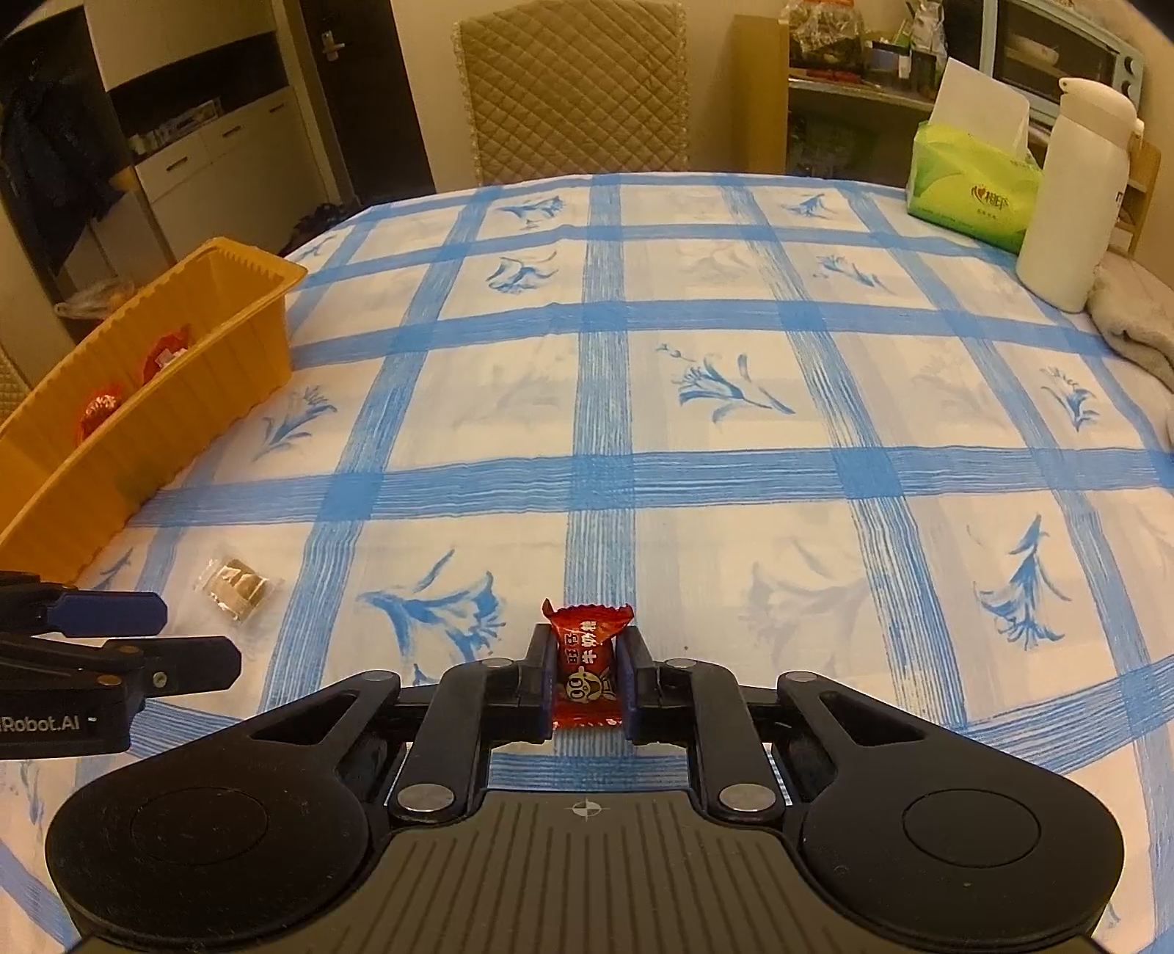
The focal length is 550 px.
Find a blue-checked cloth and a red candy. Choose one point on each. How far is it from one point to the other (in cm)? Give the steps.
Blue-checked cloth: pixel (792, 419), depth ≈ 22.9 cm
Red candy: pixel (585, 630), depth ≈ 14.0 cm
Gap in the image plane ≈ 11.6 cm
Depth gap = 22.9 − 14.0 = 8.9 cm
Distance = √(gap in the image plane² + depth gap²) = √(11.6² + 8.9²) = 14.6 cm
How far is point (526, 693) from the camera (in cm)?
9.2
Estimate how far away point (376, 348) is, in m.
0.299
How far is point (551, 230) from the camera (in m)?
0.373
